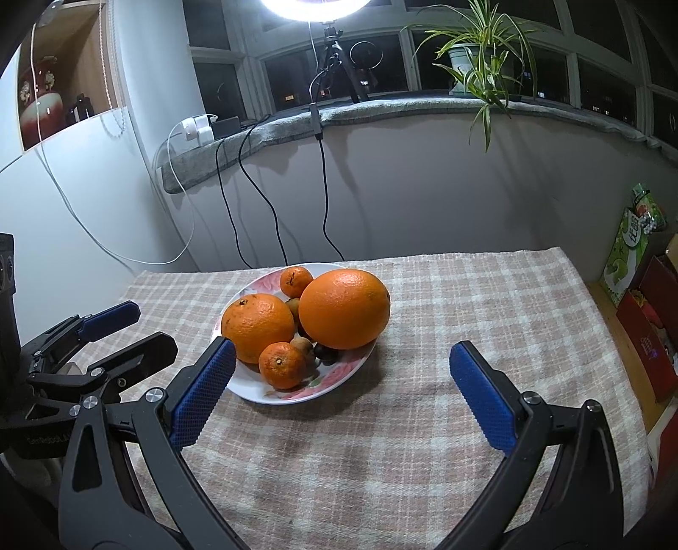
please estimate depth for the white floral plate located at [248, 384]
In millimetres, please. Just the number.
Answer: 204
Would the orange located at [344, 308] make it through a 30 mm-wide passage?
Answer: nope
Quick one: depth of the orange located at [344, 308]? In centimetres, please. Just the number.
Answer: 18.6
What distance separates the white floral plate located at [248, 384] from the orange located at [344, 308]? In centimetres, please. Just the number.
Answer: 11.4
